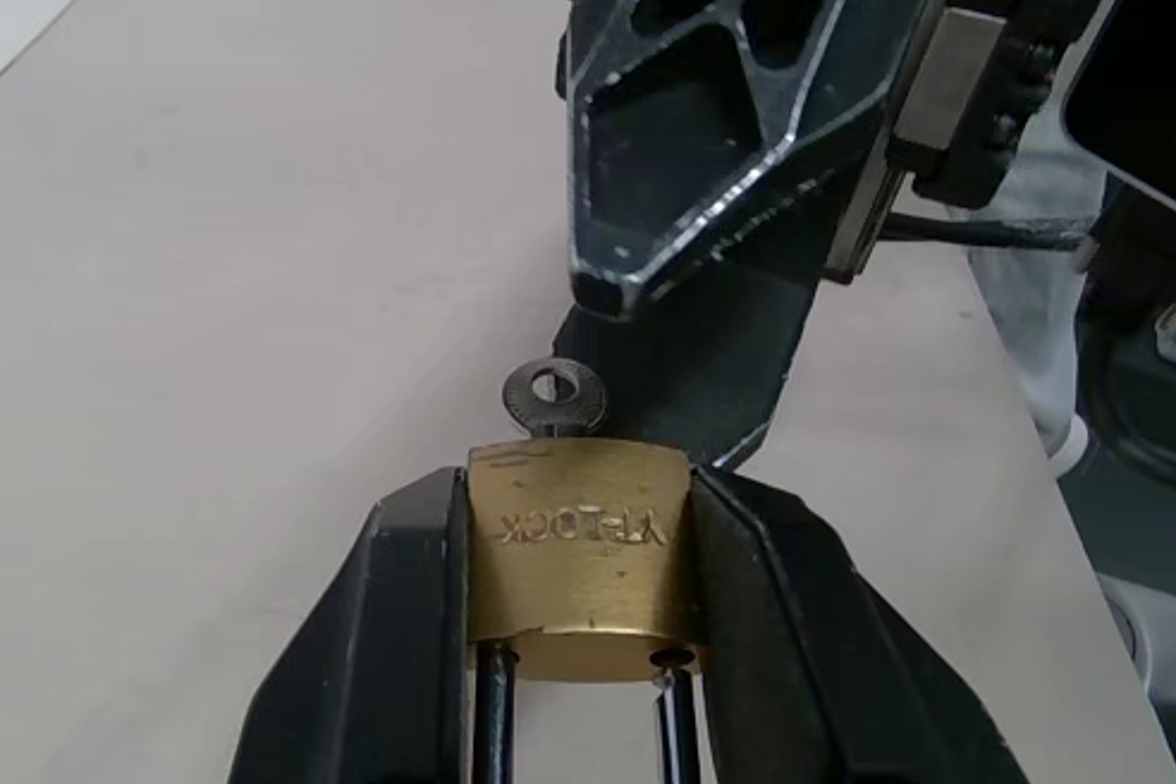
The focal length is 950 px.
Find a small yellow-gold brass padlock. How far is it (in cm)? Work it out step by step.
Location: (582, 531)
Edge pixels: (586, 438), (586, 680)
Apparent size = 680 − 438 = 242 px
Real size ≈ 2.5 cm
Depth = focal length × real size ÷ apparent size = 950 × 2.5 ÷ 242 = 9.8 cm
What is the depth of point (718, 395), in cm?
11.0
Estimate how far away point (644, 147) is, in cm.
7.5
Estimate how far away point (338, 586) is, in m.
0.080
